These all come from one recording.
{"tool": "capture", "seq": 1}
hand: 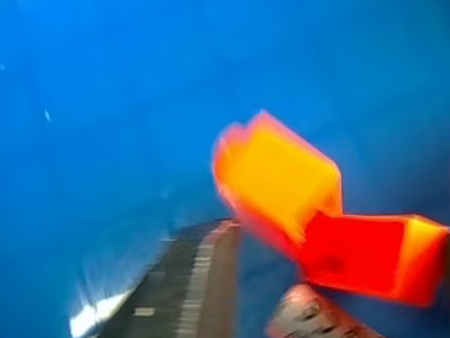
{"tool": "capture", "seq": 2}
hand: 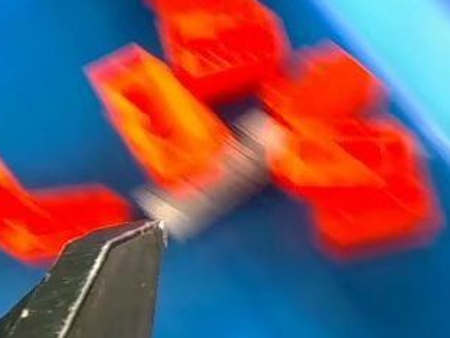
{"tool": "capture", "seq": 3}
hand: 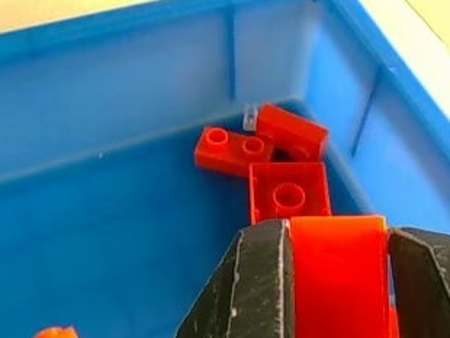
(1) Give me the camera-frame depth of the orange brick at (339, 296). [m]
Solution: 0.114 m
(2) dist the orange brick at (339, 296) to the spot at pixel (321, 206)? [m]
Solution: 0.099 m
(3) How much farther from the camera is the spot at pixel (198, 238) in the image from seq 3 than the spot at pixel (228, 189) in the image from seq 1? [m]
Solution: 0.116 m
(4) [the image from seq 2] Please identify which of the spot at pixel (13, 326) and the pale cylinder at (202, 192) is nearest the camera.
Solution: the spot at pixel (13, 326)
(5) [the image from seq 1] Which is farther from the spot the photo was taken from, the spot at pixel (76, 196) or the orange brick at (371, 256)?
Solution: the spot at pixel (76, 196)
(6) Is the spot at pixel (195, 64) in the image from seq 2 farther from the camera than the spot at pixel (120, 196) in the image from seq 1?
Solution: yes
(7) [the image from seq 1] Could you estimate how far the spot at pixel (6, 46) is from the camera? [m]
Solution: 0.168 m
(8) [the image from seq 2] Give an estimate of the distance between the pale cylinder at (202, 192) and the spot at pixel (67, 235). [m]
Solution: 0.039 m
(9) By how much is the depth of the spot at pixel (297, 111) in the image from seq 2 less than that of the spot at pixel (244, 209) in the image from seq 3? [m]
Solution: 0.064 m
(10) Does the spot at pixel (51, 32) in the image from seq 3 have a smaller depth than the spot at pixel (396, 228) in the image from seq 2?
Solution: no
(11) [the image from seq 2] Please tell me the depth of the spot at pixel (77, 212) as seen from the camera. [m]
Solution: 0.166 m
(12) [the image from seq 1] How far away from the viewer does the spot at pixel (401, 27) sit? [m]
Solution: 0.140 m
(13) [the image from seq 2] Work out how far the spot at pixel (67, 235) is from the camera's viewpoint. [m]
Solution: 0.164 m
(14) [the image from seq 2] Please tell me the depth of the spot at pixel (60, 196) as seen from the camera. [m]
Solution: 0.182 m
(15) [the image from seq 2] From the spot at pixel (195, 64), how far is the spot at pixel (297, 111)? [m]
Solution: 0.036 m
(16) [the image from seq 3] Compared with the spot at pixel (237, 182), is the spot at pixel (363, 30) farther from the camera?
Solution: no
